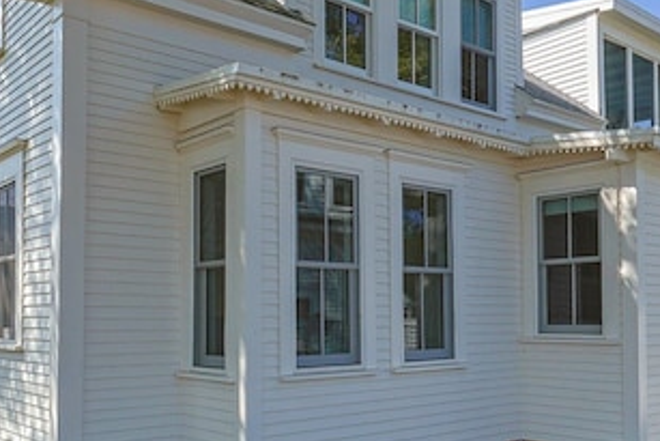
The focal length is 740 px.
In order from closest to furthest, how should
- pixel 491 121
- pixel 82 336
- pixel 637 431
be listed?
pixel 82 336
pixel 637 431
pixel 491 121

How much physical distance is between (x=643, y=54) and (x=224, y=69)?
8082 millimetres

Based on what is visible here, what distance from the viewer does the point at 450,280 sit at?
7912mm

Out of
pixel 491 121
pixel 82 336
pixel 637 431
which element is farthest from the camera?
pixel 491 121

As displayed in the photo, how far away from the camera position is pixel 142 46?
6.85m

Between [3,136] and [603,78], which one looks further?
[603,78]

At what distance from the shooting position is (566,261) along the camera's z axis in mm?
8336

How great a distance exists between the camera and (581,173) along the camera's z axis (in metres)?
8.24

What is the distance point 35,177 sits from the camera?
22.6ft

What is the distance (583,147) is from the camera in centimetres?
793

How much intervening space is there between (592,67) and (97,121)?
7.43 metres

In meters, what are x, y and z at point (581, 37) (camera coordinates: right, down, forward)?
(3.69, -2.67, 11.08)

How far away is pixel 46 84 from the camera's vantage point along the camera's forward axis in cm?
677

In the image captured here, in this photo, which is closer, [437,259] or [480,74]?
[437,259]

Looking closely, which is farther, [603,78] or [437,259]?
[603,78]

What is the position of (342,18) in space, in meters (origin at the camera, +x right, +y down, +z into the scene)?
(0.15, -2.29, 8.55)

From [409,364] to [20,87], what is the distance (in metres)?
4.73

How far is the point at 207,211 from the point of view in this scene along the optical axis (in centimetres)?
675

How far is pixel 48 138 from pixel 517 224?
16.9ft

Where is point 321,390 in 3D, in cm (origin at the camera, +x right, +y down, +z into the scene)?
(-8, 151, 656)

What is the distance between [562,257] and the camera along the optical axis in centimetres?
842

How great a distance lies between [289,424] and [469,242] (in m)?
3.01

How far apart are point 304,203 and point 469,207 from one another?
7.44 feet
